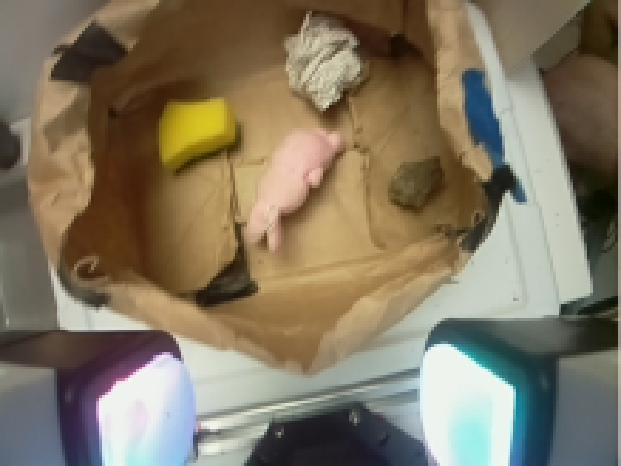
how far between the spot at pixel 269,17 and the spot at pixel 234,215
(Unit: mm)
154 mm.
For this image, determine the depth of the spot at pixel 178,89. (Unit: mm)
263 mm.
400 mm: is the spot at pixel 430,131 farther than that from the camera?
No.
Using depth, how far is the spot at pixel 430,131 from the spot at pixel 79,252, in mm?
255 mm.
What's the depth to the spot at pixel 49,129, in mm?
156 mm.
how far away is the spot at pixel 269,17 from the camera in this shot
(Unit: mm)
237 mm.
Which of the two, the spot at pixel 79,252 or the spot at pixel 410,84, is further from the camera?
The spot at pixel 410,84.
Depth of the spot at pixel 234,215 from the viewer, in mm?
252 mm.
